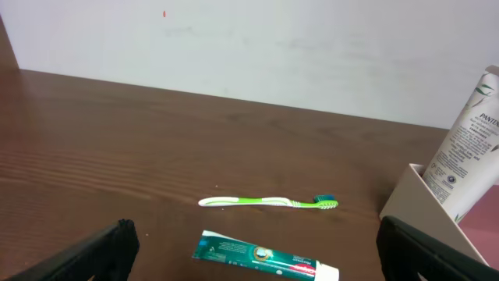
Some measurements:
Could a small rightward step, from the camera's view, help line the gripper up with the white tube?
yes

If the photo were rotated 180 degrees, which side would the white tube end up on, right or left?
left

